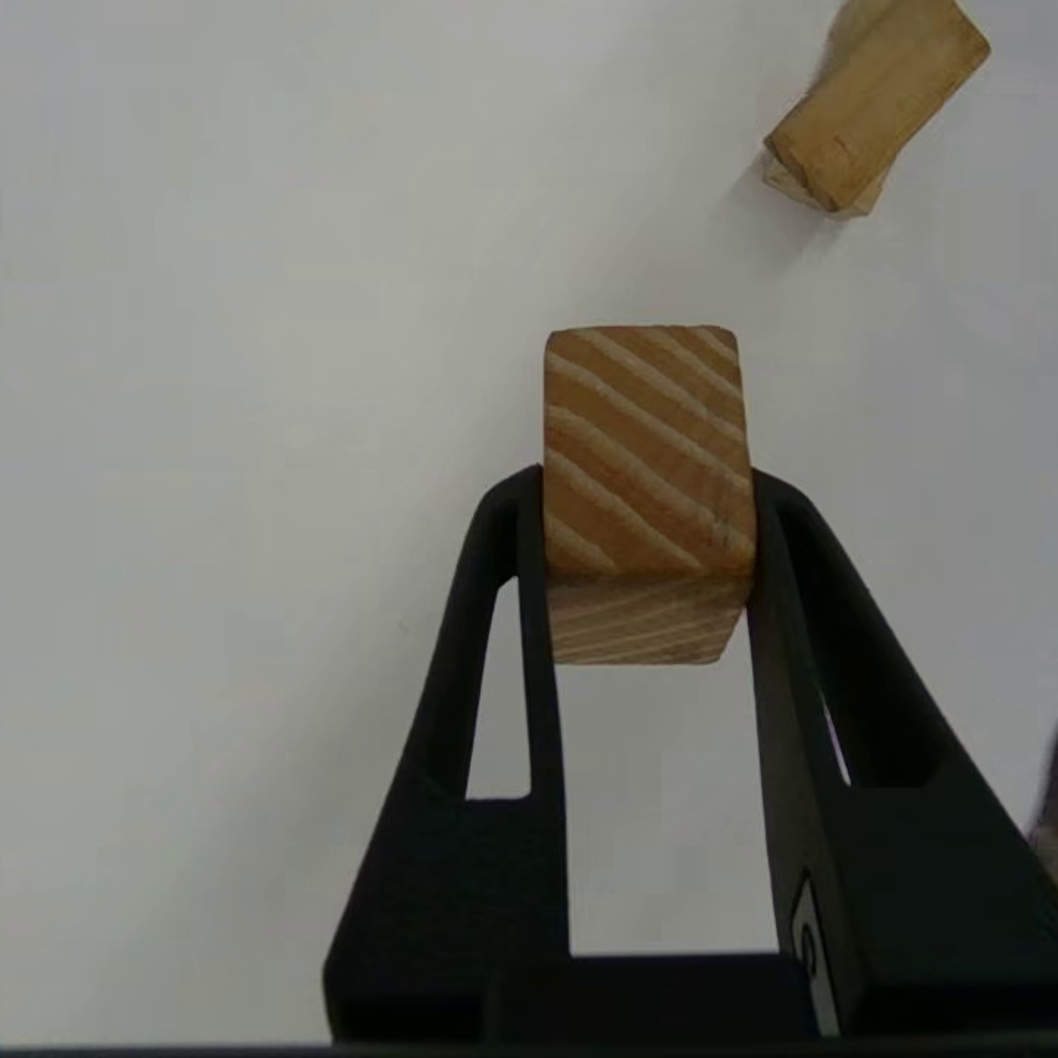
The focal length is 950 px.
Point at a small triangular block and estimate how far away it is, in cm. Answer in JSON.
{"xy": [644, 485], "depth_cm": 11.0}
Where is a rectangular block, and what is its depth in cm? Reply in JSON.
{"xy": [877, 100], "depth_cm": 27.3}
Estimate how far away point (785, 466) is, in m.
0.335
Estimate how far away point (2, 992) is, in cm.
37.1
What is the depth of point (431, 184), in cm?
30.3
